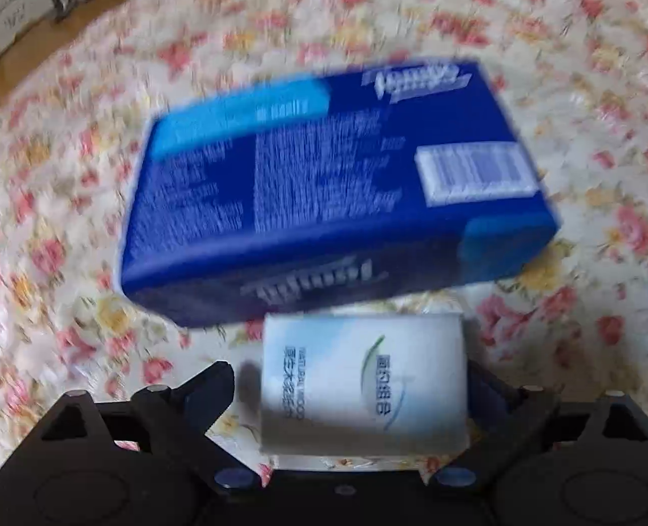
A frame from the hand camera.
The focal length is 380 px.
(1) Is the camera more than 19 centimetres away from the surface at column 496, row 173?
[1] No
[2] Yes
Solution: [1] No
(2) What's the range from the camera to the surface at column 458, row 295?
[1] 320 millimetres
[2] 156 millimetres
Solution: [2] 156 millimetres
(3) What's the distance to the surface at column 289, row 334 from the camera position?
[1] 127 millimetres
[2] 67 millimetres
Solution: [1] 127 millimetres
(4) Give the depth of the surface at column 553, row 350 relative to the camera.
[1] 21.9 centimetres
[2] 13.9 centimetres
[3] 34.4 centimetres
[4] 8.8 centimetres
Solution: [2] 13.9 centimetres
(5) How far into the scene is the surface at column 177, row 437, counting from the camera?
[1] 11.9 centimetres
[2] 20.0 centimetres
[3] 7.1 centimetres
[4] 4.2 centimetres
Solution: [3] 7.1 centimetres
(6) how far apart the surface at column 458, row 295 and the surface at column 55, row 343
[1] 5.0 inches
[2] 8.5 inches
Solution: [2] 8.5 inches
